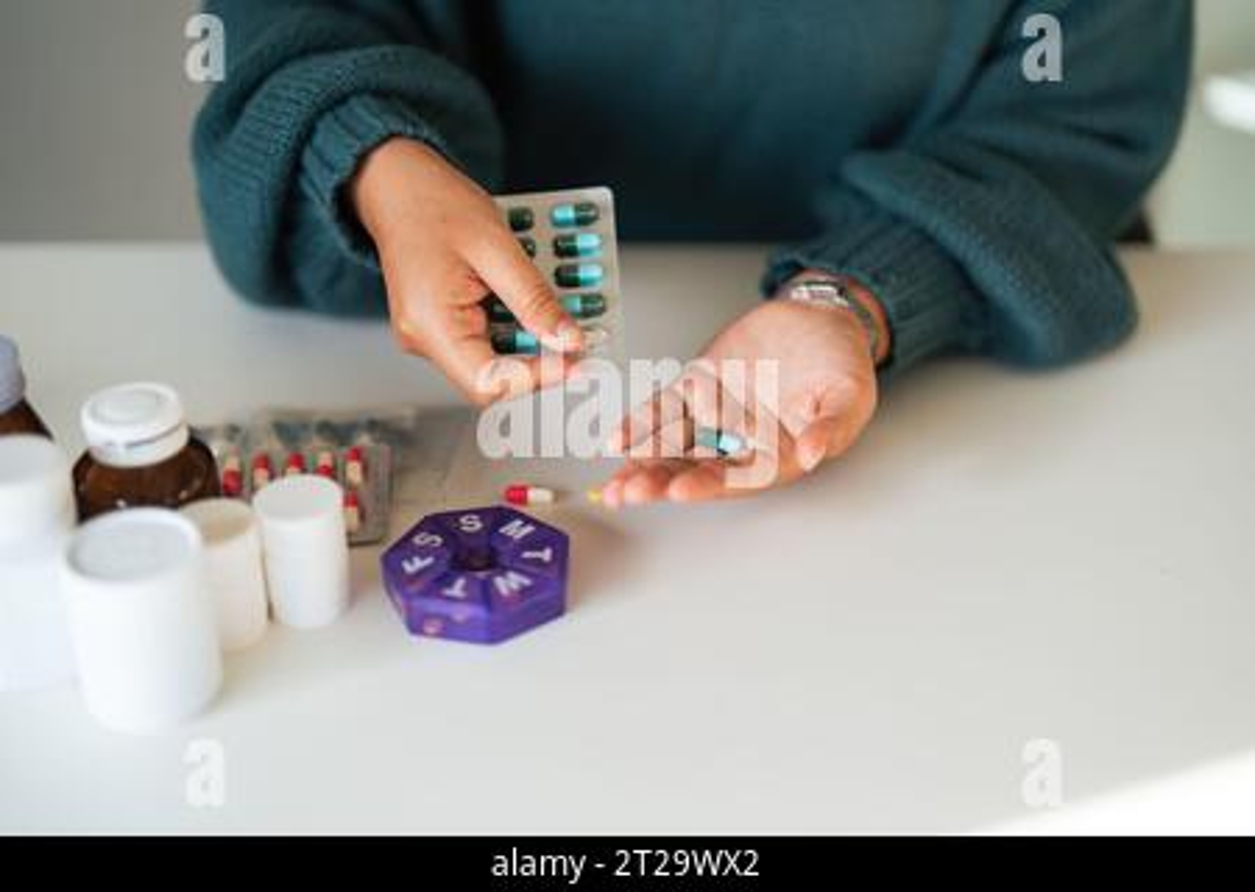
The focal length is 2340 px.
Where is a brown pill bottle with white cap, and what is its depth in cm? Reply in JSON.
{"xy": [140, 452], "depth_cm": 99.1}
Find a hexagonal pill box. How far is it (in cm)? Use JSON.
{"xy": [478, 575], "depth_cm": 105.1}
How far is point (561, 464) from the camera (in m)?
1.165
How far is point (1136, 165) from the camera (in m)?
1.342
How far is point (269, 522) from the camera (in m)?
1.026
